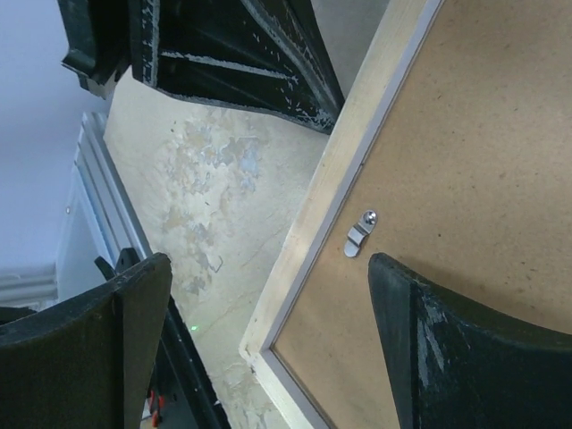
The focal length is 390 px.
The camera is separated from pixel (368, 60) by 15 cm.
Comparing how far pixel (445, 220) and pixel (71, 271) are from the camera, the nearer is pixel (445, 220).
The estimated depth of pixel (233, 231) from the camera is 25 cm.
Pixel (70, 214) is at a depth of 52 cm.
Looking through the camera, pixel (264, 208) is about 23 cm away.
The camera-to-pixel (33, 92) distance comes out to 41 cm.
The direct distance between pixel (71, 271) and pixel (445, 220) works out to 53 cm.
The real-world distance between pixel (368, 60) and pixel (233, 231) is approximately 14 cm.
